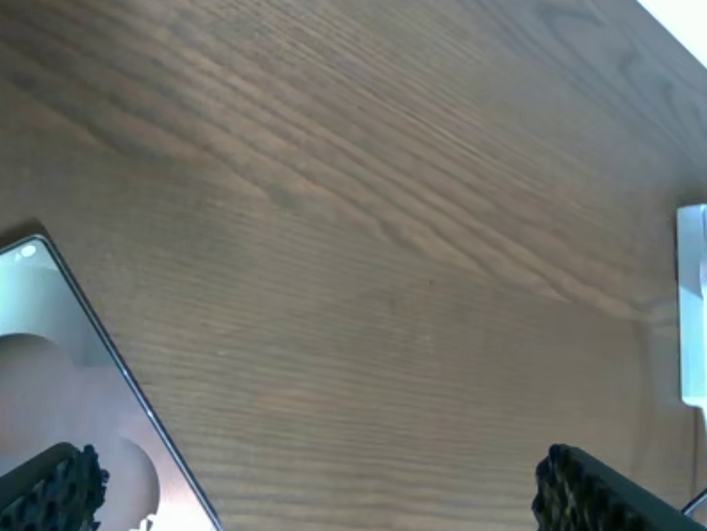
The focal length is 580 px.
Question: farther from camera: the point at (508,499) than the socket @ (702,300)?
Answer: no

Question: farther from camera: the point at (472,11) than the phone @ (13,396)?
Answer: yes

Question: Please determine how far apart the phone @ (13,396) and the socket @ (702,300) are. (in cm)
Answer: ~60.8 centimeters

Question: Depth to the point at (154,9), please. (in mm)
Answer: ~277 millimeters

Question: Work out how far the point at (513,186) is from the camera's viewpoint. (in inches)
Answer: ~17.7 inches

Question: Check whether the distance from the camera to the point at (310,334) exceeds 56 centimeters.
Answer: no

